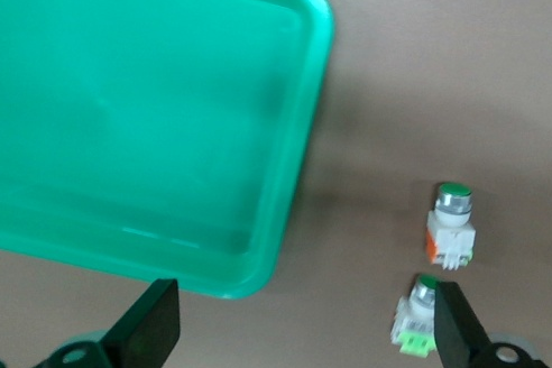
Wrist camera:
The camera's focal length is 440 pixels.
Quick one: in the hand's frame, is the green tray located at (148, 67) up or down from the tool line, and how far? up: 92 millimetres
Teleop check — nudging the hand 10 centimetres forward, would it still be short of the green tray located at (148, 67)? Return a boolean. true
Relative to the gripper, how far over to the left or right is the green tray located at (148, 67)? left: 137 millimetres
